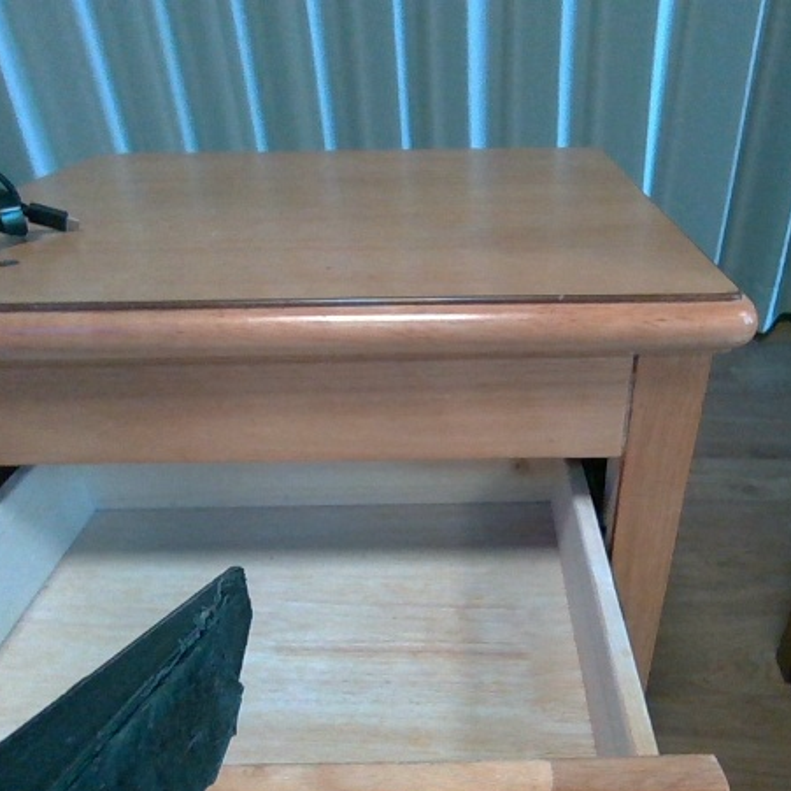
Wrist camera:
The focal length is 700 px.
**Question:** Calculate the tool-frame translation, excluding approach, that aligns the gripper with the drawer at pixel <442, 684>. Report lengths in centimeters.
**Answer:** 2.1 cm left and 23.5 cm down

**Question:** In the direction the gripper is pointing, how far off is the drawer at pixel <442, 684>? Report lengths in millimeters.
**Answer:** 178 mm

